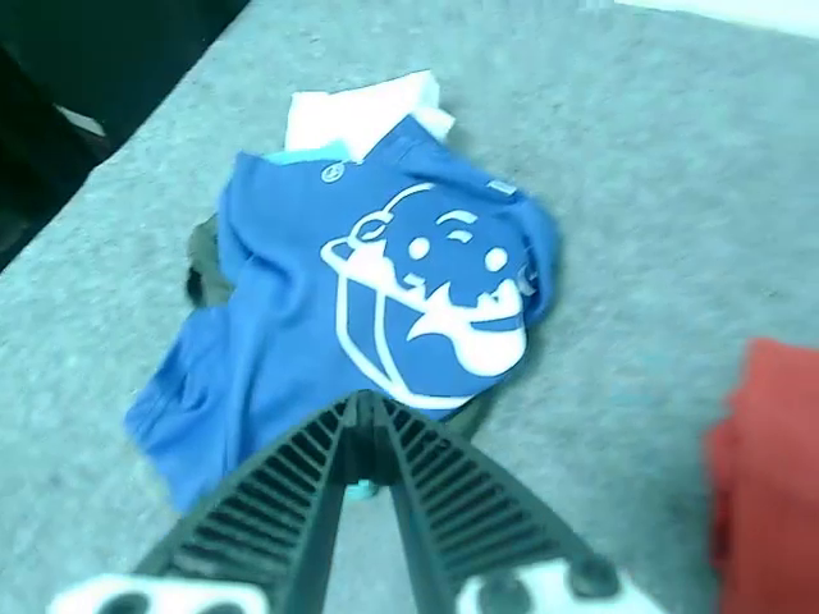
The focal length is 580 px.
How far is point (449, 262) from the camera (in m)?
0.32
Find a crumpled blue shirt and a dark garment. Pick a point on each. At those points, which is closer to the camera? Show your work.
Crumpled blue shirt: pixel (320, 283), depth ≈ 30.7 cm
Dark garment: pixel (206, 269), depth ≈ 35.8 cm
Comparison: 30.7 < 35.8
Answer: crumpled blue shirt
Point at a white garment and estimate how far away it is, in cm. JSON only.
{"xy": [357, 110], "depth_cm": 40.8}
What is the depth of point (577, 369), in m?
0.33
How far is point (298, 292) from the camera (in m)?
0.31
